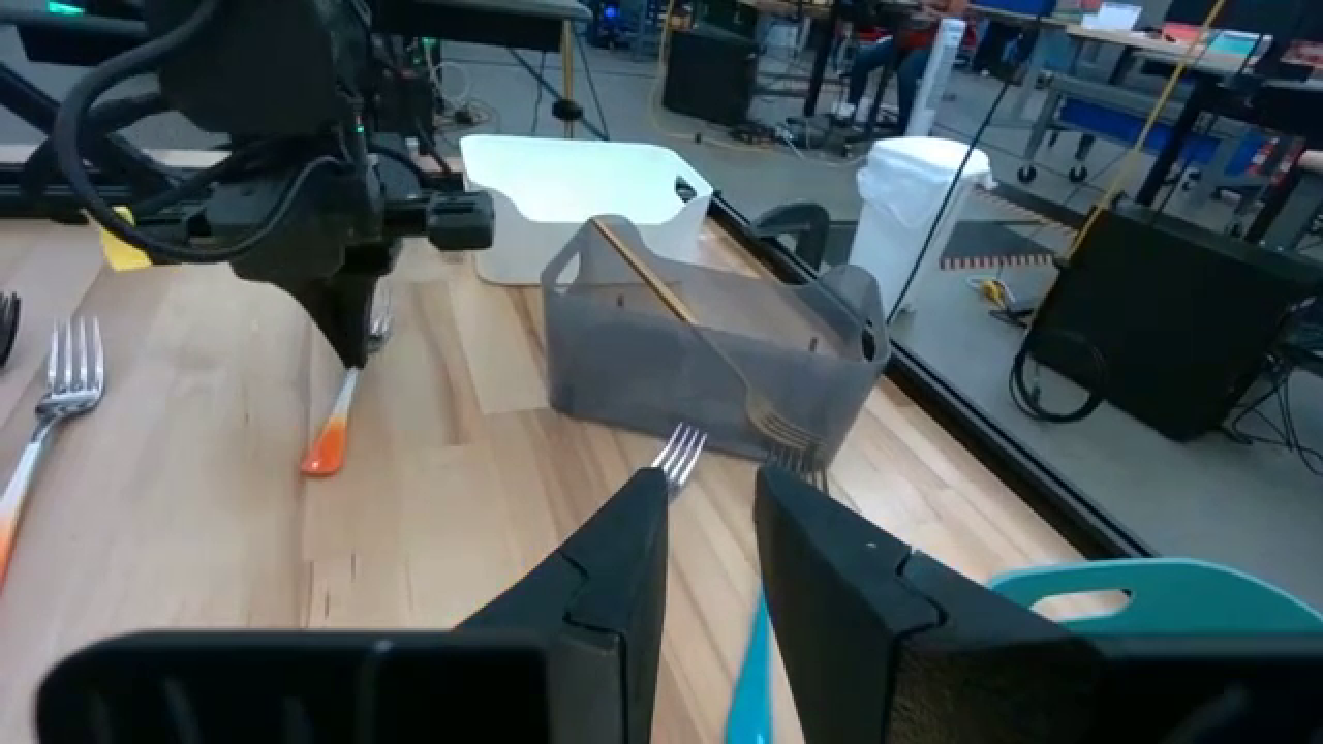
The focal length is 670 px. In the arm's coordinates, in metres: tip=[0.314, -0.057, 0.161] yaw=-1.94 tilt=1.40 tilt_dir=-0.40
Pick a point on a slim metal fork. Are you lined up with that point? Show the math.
Slim metal fork: pixel (75, 364)
Going straight down, the gripper lands: below the picture
Gap right in the picture: about -0.318 m
Gap up in the picture: about 0.239 m
Picture right, in the arm's axes = (cos(yaw), sin(yaw)) = (cos(-1.94), sin(-1.94)) = (-0.361, -0.933)
Picture up, in the arm's axes = (-sin(yaw), cos(yaw)) = (0.933, -0.361)
Move = gap right * picture right + gap up * picture up = -0.318 * (-0.361, -0.933) + 0.239 * (0.933, -0.361) = (0.338, 0.210) m
Target = tip + move = (0.314, -0.057) + (0.338, 0.210) = (0.652, 0.153) m
Length of the move = sqrt(0.338^2 + 0.210^2) = 0.398 m
Lined up (within 0.02 m)? 0.398 >= 0.02, so no
